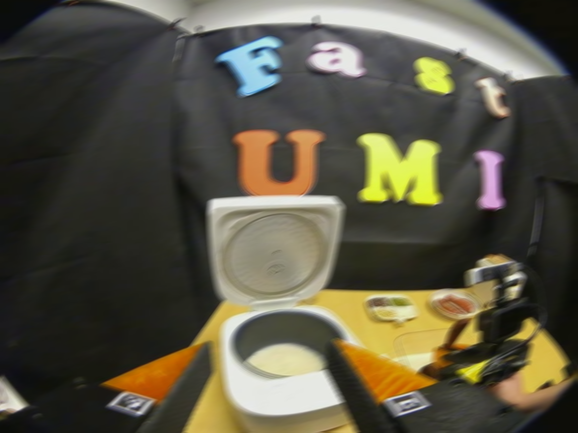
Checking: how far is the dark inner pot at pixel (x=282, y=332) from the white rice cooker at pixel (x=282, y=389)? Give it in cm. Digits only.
22.7

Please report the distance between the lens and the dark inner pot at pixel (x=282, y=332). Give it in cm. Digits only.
43.1

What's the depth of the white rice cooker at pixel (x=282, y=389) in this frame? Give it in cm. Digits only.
20.7

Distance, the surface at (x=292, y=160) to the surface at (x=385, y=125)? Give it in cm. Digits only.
38.1

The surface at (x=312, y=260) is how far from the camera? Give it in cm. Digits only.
43.4

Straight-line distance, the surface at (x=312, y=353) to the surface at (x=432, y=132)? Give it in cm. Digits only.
92.5

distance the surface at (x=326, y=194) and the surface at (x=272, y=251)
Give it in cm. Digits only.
46.4

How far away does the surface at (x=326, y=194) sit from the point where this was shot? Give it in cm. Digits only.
81.9

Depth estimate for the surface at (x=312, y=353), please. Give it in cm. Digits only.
40.7

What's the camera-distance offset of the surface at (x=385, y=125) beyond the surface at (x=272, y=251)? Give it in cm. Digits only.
36.5

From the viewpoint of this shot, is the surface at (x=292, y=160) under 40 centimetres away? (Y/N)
N

